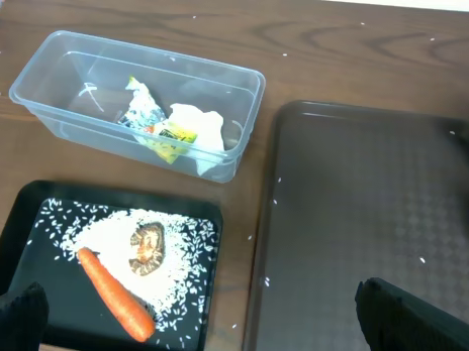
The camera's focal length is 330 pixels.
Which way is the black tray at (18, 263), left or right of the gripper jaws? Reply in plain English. In this image, the black tray at (18, 263) sits on the gripper's left.
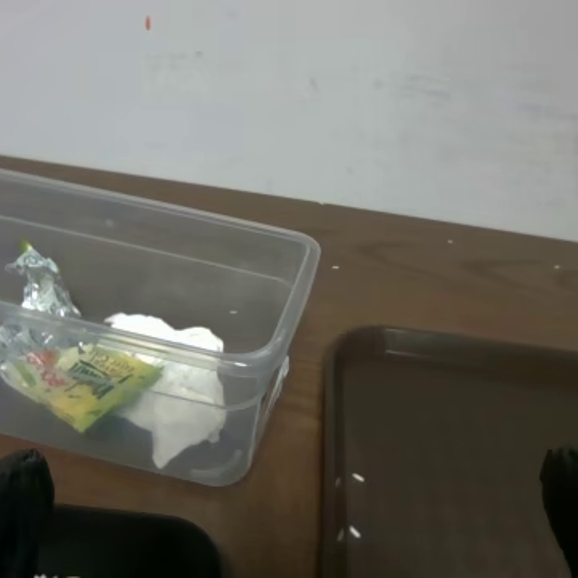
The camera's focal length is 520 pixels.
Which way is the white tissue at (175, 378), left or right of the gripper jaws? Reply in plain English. In this image, the white tissue at (175, 378) sits on the gripper's left.
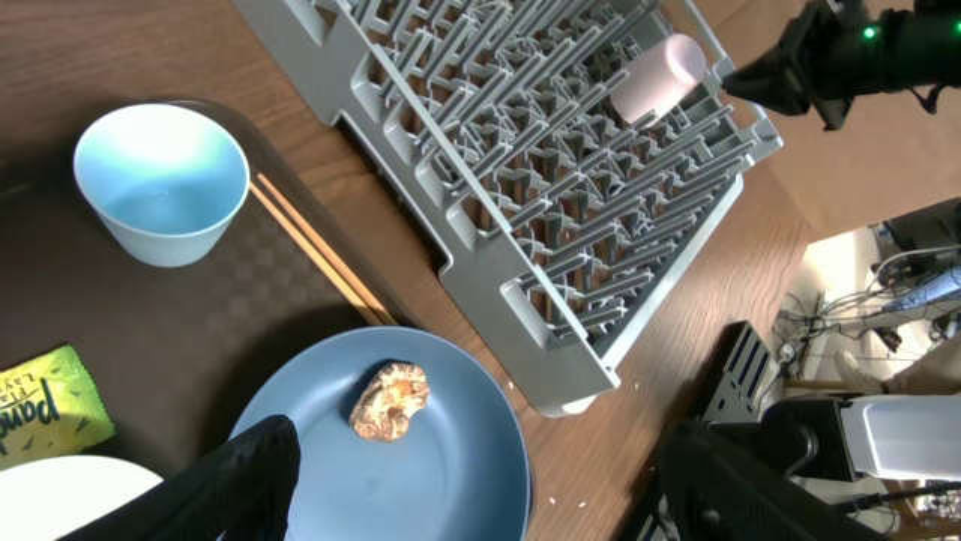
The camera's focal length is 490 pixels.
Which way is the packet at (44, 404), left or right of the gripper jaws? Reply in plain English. In this image, the packet at (44, 404) sits on the gripper's left.
